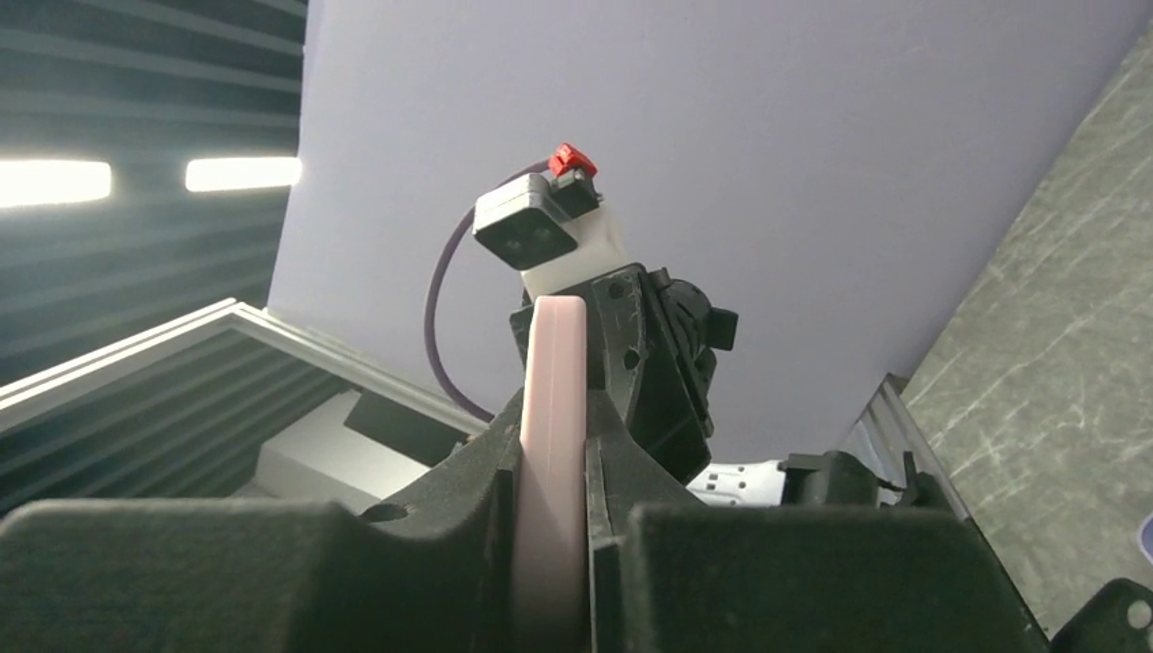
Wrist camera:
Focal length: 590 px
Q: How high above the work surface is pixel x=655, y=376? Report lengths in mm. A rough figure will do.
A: It's 314 mm up.
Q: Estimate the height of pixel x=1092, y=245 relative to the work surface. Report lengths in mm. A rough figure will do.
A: Its height is 0 mm.
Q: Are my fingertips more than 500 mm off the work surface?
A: No.
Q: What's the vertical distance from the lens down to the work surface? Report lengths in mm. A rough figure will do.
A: It's 334 mm up.
